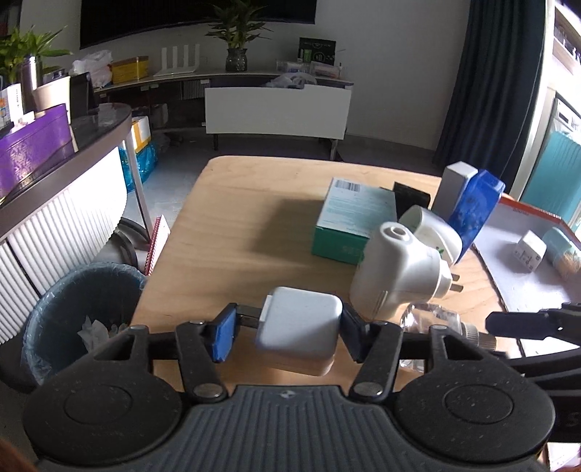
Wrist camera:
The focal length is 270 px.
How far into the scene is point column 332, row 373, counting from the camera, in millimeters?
Maybe 147 millimeters.
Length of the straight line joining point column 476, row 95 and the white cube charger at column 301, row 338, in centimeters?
roughly 152.0 centimeters
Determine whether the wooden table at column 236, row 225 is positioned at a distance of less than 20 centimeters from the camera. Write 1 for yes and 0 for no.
0
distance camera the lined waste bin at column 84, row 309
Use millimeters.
It's about 343 millimeters away.
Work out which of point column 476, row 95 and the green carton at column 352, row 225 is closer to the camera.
The green carton at column 352, row 225 is in front.
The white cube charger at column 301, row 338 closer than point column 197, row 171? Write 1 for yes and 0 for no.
1
